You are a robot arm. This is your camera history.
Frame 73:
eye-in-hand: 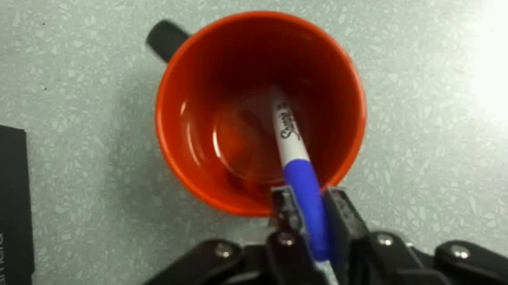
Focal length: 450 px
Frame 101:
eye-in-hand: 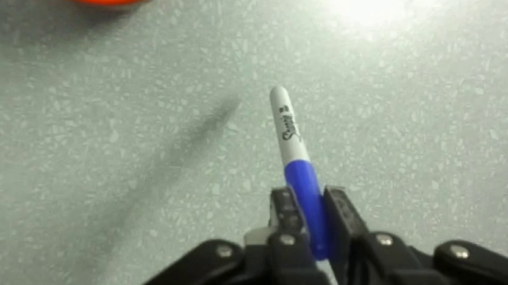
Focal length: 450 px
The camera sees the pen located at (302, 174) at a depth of 17.3 centimeters.
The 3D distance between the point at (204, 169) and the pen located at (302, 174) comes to 13.4 centimeters.
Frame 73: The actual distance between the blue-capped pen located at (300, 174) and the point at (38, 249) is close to 19.3 centimeters.
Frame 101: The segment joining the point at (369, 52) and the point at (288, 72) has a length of 5.8 centimeters.
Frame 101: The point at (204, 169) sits 29.6 centimeters from the camera.
